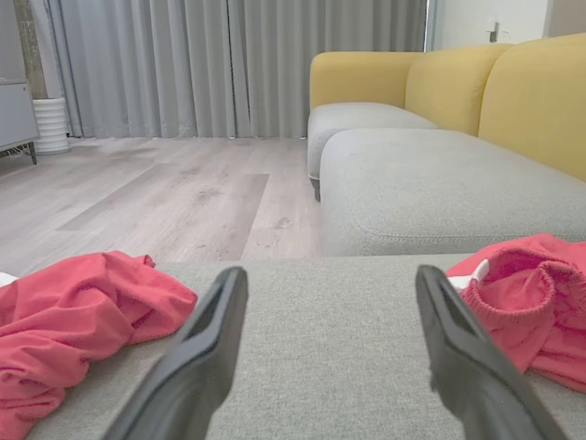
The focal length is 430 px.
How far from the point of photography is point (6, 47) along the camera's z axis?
3.02 metres

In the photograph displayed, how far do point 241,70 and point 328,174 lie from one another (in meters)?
2.60

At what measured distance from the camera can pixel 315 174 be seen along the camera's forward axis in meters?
1.93

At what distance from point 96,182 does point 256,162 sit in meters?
0.91

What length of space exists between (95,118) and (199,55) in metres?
1.00

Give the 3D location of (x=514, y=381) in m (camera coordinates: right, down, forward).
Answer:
(0.038, 0.028, 0.070)

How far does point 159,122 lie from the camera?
3709 mm

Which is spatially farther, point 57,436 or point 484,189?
point 484,189

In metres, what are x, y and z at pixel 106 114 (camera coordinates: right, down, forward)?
(-1.516, -0.860, 3.687)

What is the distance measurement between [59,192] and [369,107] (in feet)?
5.40

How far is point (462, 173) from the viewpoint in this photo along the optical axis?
0.86 meters

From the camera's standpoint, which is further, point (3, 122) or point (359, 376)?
point (3, 122)

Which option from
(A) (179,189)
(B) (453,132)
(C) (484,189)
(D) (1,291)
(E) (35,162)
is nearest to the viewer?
(D) (1,291)

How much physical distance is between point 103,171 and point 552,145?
227.2 cm

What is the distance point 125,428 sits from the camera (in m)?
0.07

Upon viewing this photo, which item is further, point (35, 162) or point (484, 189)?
point (35, 162)

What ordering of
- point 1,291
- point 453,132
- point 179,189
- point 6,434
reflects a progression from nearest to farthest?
point 6,434 → point 1,291 → point 453,132 → point 179,189

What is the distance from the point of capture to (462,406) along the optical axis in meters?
0.08

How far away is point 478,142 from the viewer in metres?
1.31

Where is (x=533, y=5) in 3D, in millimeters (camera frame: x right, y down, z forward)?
(1027, -919, 1792)

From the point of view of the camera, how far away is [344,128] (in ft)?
5.88

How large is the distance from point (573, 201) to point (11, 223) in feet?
6.20

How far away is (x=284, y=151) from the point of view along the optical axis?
10.131ft
